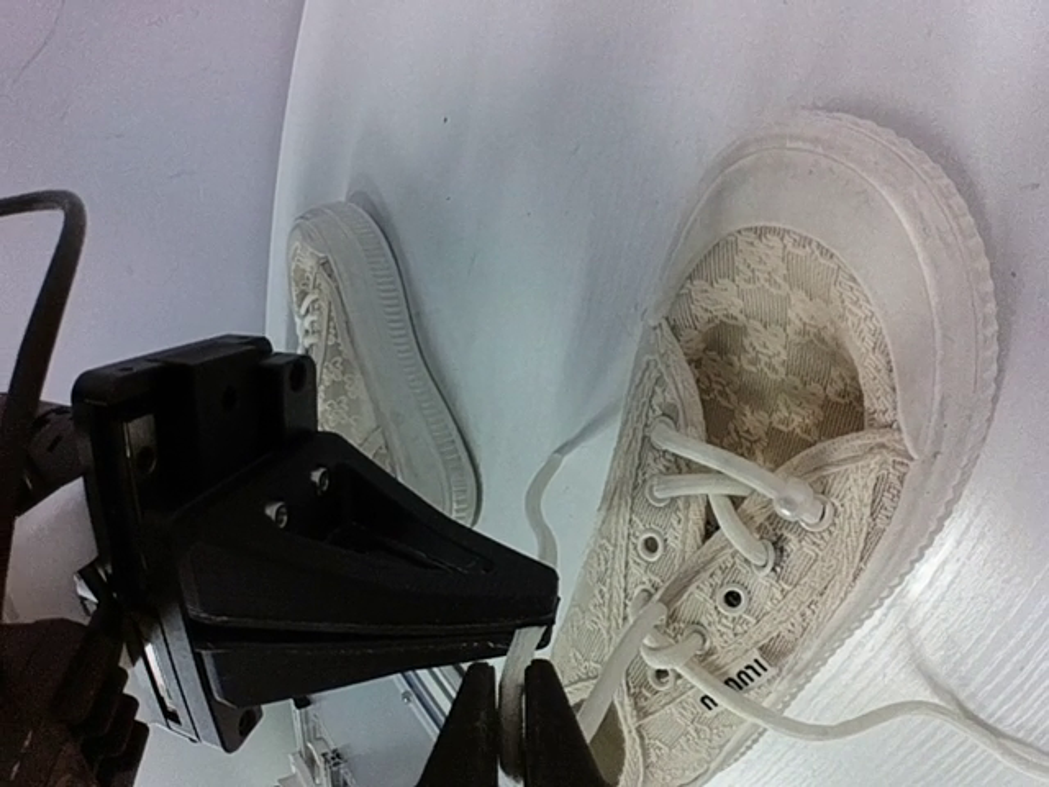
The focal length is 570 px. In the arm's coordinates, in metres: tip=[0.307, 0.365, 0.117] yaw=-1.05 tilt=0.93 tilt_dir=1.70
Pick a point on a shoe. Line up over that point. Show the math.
Shoe: at (787, 377)
Going straight down, the gripper lands at: (711, 573)
Error right in the image ~ 0.007 m
Error up in the image ~ 0.049 m
Image right, in the arm's axes = (cos(yaw), sin(yaw)) = (cos(-1.05), sin(-1.05)) = (0.498, -0.867)
Image up, in the arm's axes = (-sin(yaw), cos(yaw)) = (0.867, 0.498)
Move = error right * image right + error up * image up = 0.007 * (0.498, -0.867) + 0.049 * (0.867, 0.498) = (0.046, 0.018) m
New position = tip + move = (0.307, 0.365) + (0.046, 0.018) = (0.353, 0.383) m
Distance to move = sqrt(0.046**2 + 0.018**2) = 0.049 m
Already lined up (within 0.02 m)? 0.049 >= 0.02, so no
